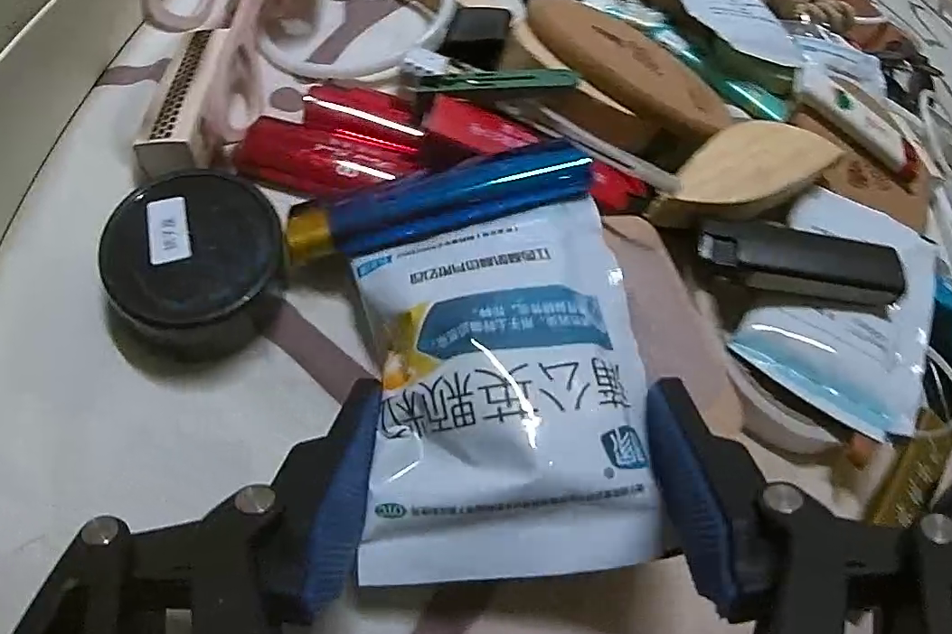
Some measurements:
Jaw opening for the white pouch? Reply in plain English.

I'd say 5.7cm.

